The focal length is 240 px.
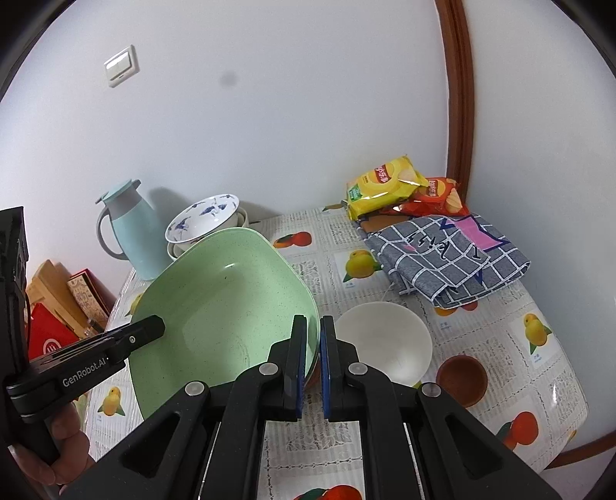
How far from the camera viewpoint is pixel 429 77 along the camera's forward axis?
0.413m

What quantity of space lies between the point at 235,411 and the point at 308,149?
0.555m

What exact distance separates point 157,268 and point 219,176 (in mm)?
271

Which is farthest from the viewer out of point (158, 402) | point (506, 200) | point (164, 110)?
point (506, 200)

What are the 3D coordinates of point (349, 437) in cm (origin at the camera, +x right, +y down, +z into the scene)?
(4.3, 20.5, 22.0)

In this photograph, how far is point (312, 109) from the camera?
45.5 cm

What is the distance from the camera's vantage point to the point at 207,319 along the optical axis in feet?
0.509

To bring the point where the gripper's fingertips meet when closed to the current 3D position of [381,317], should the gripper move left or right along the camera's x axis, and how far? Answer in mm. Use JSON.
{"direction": "right", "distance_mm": 87}

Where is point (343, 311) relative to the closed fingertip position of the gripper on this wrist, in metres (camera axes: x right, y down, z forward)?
(0.045, 0.039, 0.227)

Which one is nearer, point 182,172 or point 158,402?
point 158,402

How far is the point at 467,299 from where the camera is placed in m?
0.311

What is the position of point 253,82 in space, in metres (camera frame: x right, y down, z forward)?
(-0.130, -0.388, 0.391)

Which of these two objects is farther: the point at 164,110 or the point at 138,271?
the point at 138,271

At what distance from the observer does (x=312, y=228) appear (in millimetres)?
531

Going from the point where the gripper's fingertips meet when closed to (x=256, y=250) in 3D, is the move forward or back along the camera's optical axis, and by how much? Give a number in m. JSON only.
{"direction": "forward", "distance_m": 0.036}

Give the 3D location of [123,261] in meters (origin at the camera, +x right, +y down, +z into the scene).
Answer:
(-0.624, -0.001, 0.594)

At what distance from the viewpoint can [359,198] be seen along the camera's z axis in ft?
1.570

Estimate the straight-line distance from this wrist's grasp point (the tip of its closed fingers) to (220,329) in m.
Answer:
0.068

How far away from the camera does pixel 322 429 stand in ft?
0.765

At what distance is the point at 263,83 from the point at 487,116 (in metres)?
0.542

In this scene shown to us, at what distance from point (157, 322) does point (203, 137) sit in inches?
18.33

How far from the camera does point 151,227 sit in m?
0.451

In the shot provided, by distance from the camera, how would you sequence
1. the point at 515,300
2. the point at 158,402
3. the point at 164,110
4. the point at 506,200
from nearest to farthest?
the point at 158,402
the point at 515,300
the point at 164,110
the point at 506,200

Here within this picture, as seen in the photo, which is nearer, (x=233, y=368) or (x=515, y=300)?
(x=233, y=368)

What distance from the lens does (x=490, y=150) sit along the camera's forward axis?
427mm

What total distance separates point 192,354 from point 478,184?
72.6 centimetres

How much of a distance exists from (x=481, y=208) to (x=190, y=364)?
0.728 m
